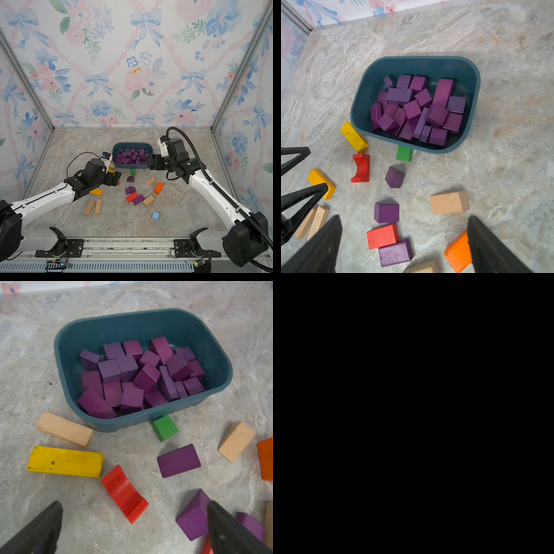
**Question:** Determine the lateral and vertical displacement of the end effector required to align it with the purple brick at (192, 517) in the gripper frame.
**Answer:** Right 7.0 cm and down 9.8 cm

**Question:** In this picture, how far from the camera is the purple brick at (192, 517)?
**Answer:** 18.9 cm

